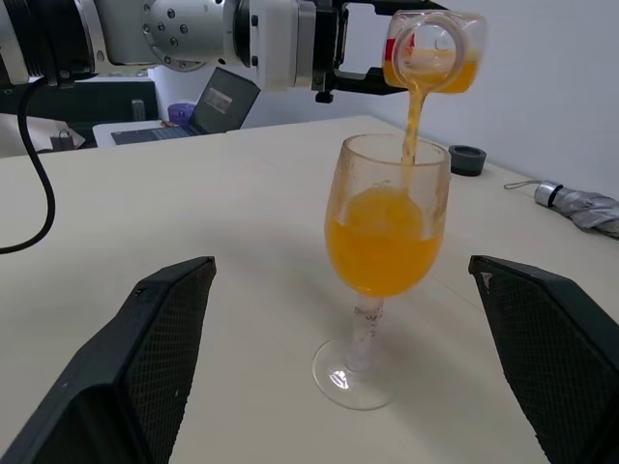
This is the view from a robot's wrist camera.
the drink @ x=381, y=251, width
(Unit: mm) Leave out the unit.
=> 56
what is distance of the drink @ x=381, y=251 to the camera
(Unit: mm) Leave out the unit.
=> 197
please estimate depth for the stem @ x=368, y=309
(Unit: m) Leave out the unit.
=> 0.245
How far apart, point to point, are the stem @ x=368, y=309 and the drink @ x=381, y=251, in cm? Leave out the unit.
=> 6.2
